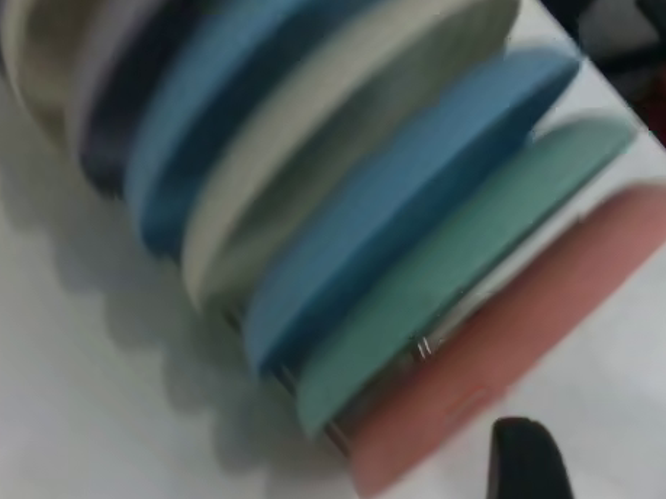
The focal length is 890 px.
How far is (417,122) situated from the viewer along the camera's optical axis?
1.012 ft

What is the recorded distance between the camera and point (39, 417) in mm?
378

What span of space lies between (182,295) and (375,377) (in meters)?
0.142

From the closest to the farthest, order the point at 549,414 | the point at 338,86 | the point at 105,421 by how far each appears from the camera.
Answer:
the point at 338,86, the point at 105,421, the point at 549,414

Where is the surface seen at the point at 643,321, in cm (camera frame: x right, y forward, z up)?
(21.8, 61.9, -5.1)

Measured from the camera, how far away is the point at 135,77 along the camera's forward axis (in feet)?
1.093

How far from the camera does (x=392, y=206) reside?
306 millimetres

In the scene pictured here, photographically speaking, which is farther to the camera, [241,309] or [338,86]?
[241,309]

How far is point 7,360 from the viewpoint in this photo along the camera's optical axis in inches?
15.04

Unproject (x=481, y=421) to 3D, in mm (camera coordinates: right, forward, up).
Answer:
(84, 502, -98)

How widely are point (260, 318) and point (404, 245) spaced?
0.064 metres

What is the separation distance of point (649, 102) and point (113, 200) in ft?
4.782

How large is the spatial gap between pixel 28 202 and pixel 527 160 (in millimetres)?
234

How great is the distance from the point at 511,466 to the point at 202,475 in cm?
31.6

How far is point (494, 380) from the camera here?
1.092ft

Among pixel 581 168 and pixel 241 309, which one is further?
pixel 241 309

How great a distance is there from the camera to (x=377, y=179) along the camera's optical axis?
30.9cm

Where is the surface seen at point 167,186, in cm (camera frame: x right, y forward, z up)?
(-6.5, 35.1, 2.5)

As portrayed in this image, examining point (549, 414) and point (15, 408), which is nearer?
point (15, 408)

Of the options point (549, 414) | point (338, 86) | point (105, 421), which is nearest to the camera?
point (338, 86)

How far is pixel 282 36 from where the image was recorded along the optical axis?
311 millimetres

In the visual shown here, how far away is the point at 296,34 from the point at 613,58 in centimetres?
154.0

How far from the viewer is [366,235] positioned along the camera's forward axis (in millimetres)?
311
